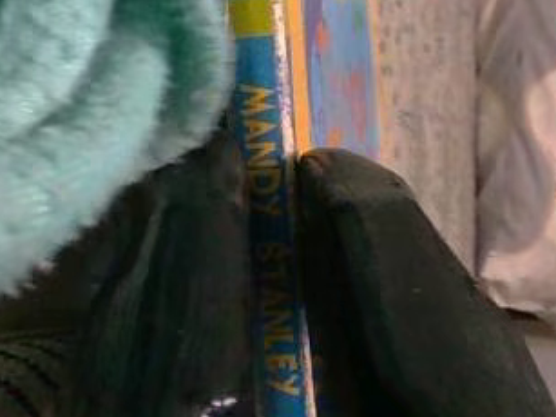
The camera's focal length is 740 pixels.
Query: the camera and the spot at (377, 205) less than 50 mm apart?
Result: no
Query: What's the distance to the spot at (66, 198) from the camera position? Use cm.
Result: About 6.3 cm from the camera.
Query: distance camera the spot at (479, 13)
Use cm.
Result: The depth is 96.0 cm.
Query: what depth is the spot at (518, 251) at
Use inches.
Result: 39.2 in.
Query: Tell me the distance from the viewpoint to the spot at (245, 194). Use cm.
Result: The depth is 8.0 cm.
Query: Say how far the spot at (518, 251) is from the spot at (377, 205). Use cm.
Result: Close to 96.9 cm.
